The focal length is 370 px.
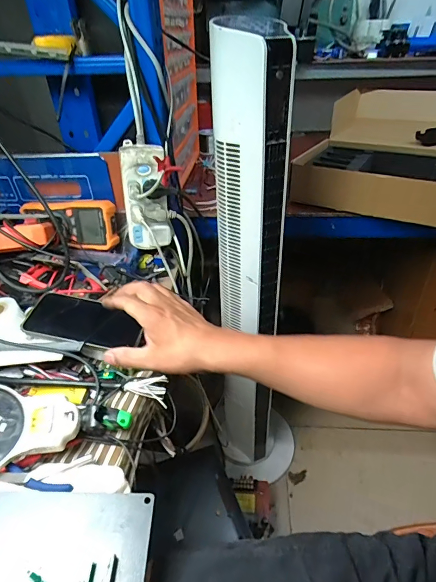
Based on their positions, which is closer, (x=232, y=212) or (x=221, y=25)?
(x=221, y=25)

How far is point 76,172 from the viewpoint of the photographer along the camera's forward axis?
0.651 m

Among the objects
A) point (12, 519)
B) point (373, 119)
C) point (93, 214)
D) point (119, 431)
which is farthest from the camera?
point (373, 119)

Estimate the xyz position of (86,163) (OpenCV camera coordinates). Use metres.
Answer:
(-0.226, -0.218, 0.640)

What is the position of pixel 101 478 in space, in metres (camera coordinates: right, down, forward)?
(-0.121, 0.196, 0.388)

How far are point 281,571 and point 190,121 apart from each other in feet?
3.020

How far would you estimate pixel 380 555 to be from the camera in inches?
14.64

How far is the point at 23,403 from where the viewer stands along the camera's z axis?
413 millimetres

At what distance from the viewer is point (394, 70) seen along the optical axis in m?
1.041

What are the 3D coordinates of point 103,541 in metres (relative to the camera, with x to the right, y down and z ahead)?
(-0.104, 0.226, 0.336)

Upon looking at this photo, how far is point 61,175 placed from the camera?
2.143ft

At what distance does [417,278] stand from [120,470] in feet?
3.678

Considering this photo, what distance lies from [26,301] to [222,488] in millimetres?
524

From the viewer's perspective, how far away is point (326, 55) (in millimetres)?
948

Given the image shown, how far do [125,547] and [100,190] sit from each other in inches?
21.59

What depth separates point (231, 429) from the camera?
1.046 metres

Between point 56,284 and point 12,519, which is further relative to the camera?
point 56,284

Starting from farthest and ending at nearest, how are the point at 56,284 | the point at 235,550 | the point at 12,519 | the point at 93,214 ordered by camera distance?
the point at 93,214, the point at 56,284, the point at 235,550, the point at 12,519

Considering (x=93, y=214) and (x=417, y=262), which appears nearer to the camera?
(x=93, y=214)

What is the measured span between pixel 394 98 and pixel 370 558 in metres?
1.159

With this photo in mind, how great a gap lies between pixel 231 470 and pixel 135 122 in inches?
36.42

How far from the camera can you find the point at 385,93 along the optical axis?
1102 mm

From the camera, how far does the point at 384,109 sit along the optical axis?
3.709 feet
